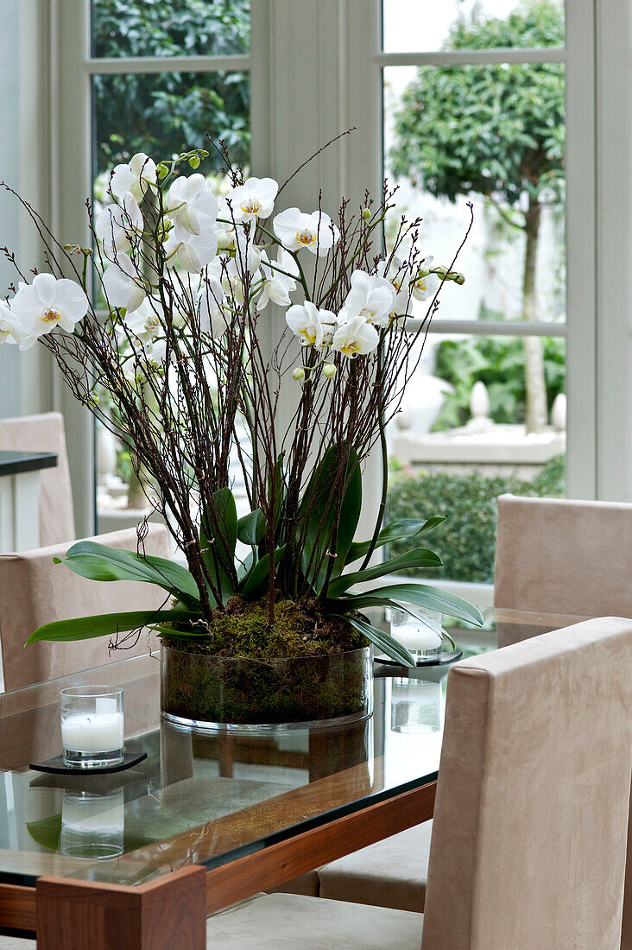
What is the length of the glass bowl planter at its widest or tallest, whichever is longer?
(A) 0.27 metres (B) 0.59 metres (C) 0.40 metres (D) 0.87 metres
(A) 0.27 metres
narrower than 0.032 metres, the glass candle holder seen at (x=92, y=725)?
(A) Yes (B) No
(B) No
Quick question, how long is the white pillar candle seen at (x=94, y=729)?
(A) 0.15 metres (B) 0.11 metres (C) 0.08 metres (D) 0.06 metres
(C) 0.08 metres
